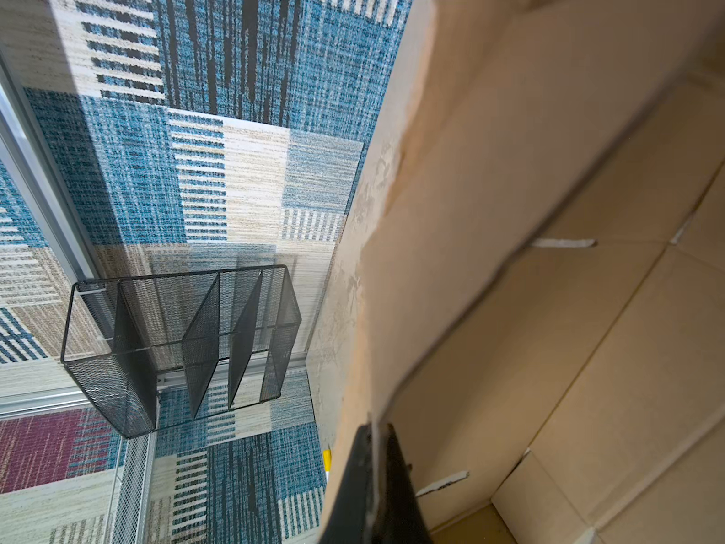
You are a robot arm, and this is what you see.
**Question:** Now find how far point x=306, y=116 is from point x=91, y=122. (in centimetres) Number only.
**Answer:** 24.7

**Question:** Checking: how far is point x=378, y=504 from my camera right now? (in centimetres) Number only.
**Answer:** 6.6

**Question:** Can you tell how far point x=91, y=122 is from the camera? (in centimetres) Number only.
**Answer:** 36.9

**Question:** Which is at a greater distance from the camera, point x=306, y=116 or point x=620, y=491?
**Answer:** point x=306, y=116

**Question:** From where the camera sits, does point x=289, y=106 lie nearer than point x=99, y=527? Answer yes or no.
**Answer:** yes

